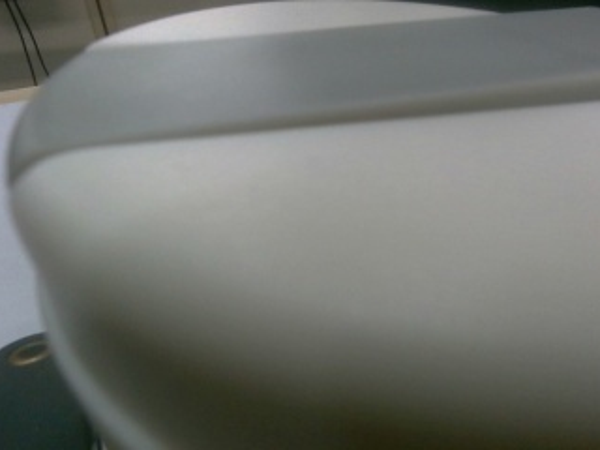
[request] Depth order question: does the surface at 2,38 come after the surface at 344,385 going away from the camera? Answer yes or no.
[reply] Yes
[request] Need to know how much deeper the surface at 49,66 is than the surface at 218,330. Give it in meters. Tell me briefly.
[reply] I'd say 1.176 metres.
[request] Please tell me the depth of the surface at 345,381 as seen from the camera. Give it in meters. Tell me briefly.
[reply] It's 0.049 metres away.
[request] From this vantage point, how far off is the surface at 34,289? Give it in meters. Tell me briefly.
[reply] Depth: 0.177 metres.
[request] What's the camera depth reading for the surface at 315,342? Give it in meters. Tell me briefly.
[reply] Looks like 0.051 metres.
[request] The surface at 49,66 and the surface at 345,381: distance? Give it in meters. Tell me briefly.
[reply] That's roughly 1.471 metres.
